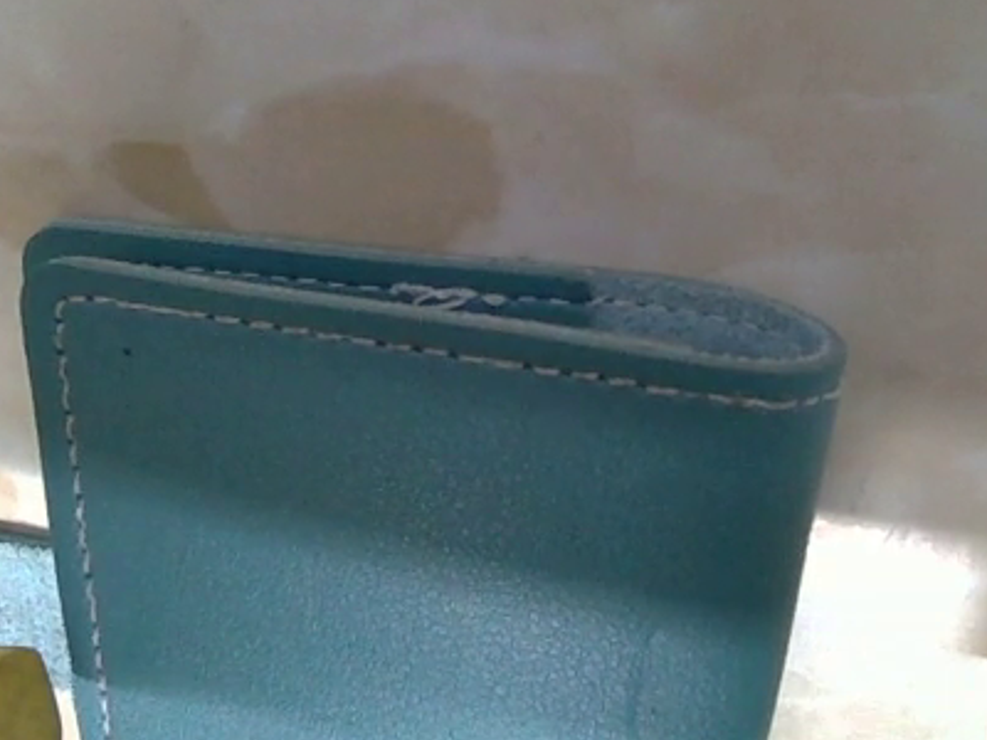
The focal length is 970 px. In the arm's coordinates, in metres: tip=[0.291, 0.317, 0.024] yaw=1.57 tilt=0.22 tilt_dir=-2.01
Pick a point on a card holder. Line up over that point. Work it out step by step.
Card holder: pixel (430, 538)
Spot straight below the gripper: (527, 693)
Error right in the image ≈ -0.007 m
Error up in the image ≈ 0.019 m
Image right, in the arm's axes = (cos(yaw), sin(yaw)) = (cos(1.57), sin(1.57)) = (0.001, 1.000)
Image up, in the arm's axes = (-sin(yaw), cos(yaw)) = (-1.000, 0.001)
Move = error right * image right + error up * image up = -0.007 * (0.001, 1.000) + 0.019 * (-1.000, 0.001) = (-0.019, -0.007) m
Target = tip + move = (0.291, 0.317) + (-0.019, -0.007) = (0.272, 0.310) m
Distance to move = sqrt((-0.019)^2 + (-0.007)^2) = 0.02025 m
Lined up already (within 0.02 m)? 0.02025 >= 0.02, so no
